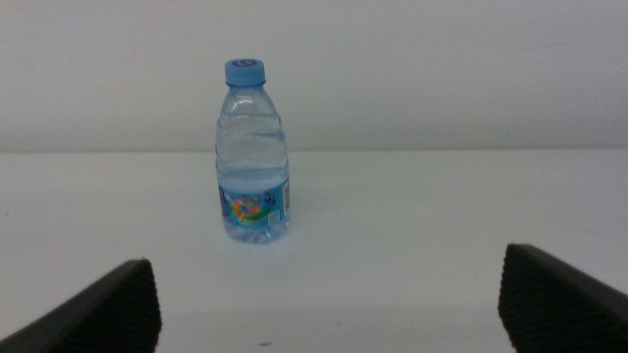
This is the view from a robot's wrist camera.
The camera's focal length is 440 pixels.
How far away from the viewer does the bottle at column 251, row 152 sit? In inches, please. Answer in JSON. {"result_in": 14.4}
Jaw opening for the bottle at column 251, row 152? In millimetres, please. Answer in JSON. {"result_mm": 59}
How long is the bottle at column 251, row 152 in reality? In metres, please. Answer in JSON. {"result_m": 0.160}
